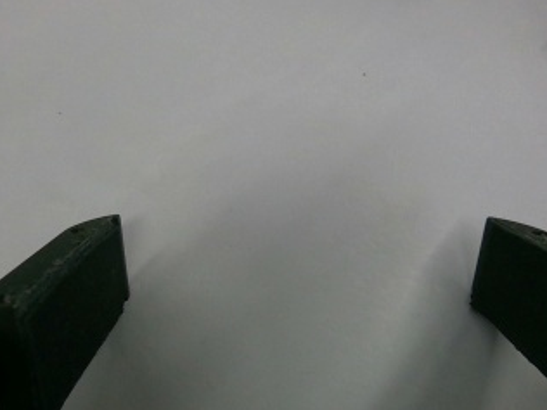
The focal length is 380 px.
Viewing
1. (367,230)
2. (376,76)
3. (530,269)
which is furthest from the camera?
(376,76)

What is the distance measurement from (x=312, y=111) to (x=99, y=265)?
0.084 metres

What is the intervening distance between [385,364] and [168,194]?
0.075 m

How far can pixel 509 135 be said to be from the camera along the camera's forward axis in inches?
4.86

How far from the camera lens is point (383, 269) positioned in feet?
0.336

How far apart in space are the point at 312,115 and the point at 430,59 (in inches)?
2.05

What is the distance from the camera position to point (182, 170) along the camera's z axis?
116 mm

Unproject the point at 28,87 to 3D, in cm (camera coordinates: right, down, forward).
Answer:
(-8.8, -4.2, 13.1)

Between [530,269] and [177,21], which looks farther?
[177,21]

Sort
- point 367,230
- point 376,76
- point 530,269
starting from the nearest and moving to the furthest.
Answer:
point 530,269 → point 367,230 → point 376,76

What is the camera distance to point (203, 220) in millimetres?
108

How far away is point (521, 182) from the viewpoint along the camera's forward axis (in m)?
0.116

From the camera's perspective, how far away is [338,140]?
0.400 feet

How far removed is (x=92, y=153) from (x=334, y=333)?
0.092 meters

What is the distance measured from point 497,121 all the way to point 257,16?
97 millimetres

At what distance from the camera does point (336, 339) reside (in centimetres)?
9.4

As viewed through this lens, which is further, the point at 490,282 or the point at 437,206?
the point at 437,206

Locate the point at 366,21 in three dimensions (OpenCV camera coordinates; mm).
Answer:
(37, -73, 148)

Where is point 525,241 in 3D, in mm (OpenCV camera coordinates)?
(48, 7, 72)

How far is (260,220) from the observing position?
109mm

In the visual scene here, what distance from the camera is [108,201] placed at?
0.364ft

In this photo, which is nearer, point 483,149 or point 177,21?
point 483,149

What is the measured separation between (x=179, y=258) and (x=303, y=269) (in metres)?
0.034
